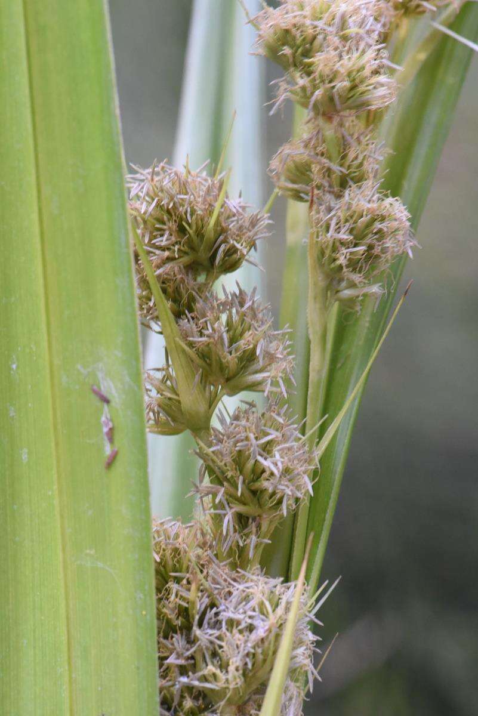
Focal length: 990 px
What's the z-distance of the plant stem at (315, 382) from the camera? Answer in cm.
Estimated at 13.2 centimeters.
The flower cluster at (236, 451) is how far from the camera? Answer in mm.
Roughly 123 millimeters from the viewpoint.
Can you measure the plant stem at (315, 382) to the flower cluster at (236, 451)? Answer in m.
Straight line: 0.016 meters.
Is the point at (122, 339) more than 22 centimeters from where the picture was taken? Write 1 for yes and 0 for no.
0
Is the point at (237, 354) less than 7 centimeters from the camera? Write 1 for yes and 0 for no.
0
